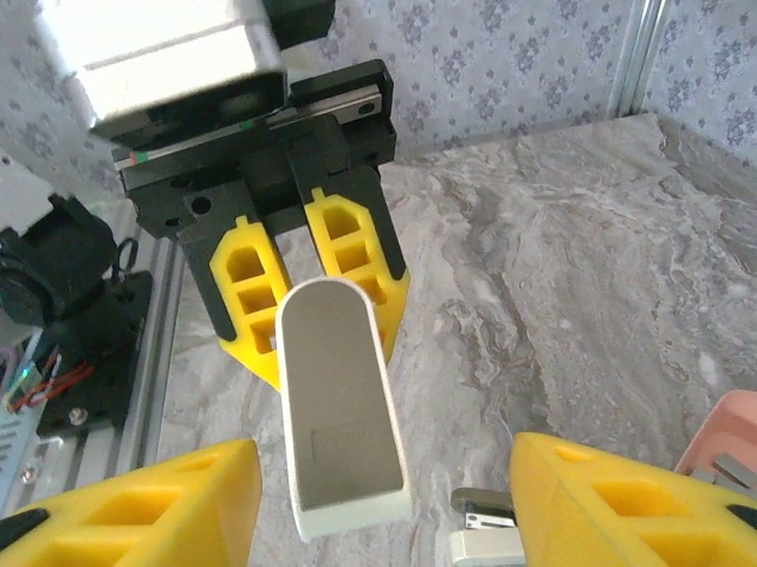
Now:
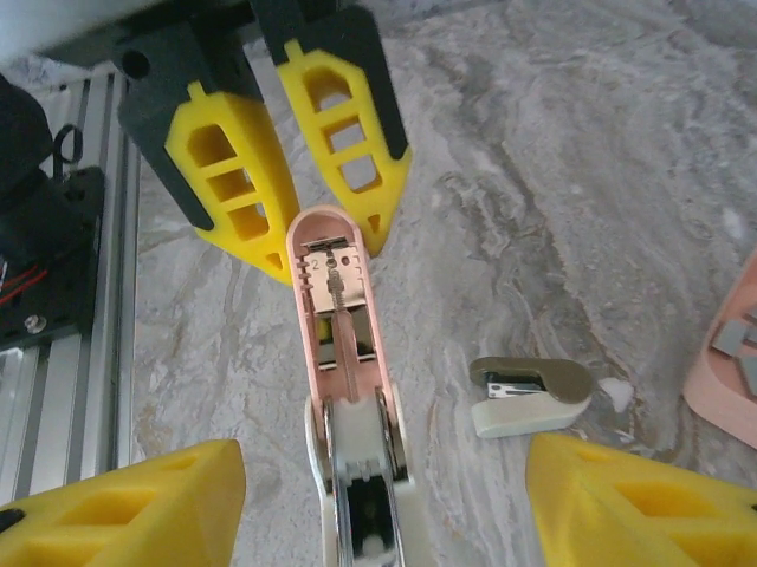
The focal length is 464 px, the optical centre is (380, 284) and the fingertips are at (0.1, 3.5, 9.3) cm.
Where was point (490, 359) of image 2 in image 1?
[470, 490]
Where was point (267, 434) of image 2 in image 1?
[266, 542]
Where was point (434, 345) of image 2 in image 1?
[423, 468]
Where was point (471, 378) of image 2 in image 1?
[452, 505]
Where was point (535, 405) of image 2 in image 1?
[507, 540]
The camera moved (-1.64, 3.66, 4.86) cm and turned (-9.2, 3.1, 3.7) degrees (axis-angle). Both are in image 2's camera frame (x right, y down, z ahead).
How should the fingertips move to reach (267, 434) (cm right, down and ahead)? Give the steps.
Match in image 1: (266, 542)
Lens distortion: small, but there's too little parallax to triangulate reliably
Estimated depth ≈ 28.0 cm
Right of the camera = (x - centre x) × depth / focal length = (267 - 380) × 28.0 / 464 = -6.8 cm
Down from the camera = (y - centre y) × depth / focal length = (434 - 284) × 28.0 / 464 = 9.1 cm
Offset = (right, down, depth) - fingertips = (-6.8, 9.1, 28.0) - (0.1, 3.5, 9.3) = (-6.9, 5.6, 18.7) cm
Between the fingers? no
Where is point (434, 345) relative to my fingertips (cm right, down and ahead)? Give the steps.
Match in image 1: (423, 468)
Lens distortion: small
Without the rotation = (423, 468) rotated by (9.2, -3.1, -3.7) degrees = (405, 384)
Disparity in y = 384 - 345 = 39 px
Pixels from centre = 384 - 284 = 100 px
Depth = (focal length × move down - pixels from centre × move ahead) / disparity = (464 × 3.66 - 100 × 4.86) / 39 = (1698.24 - 486) / 39 = 1212.24 / 39 = 31.1 cm
Right of the camera = (x - centre x) × depth / focal length = (434 - 380) × 31.1 / 464 = 3.6 cm
Down from the camera = (y - centre y) × depth / focal length = (345 - 284) × 31.1 / 464 = 4.1 cm
Offset = (right, down, depth) - fingertips = (3.6, 4.1, 31.1) - (0.1, 3.5, 9.3) = (3.5, 0.6, 21.8) cm
Between the fingers? no
